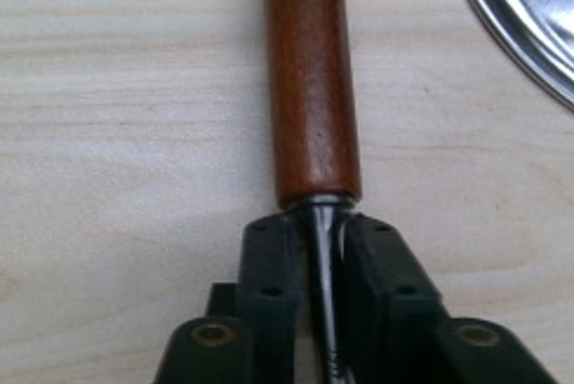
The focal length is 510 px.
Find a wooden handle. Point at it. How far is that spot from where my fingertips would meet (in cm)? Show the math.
Where the fingertips would meet: at (328, 268), depth ≈ 11.2 cm
Wooden handle: at (314, 147), depth ≈ 9.3 cm
Forward = object depth - fingertip depth = 9.3 - 11.2 = -1.9 cm
Right of the fingertips ≈ -0.4 cm
Down from the fingertips ≈ -2.2 cm
Straight-line distance = √(forward² + right² + down²) = √((-1.9)² + (-0.4)² + (-2.2)²) = 2.9 cm
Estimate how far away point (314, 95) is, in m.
0.094
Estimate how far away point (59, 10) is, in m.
0.120
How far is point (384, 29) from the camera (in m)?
0.125
